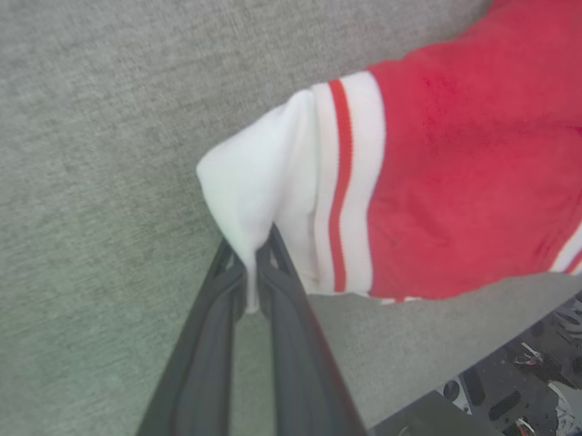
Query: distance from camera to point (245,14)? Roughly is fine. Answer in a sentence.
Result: It's 9cm away.
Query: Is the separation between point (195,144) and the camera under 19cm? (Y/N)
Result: Y
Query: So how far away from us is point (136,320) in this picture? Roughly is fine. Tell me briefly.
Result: 9cm or so.
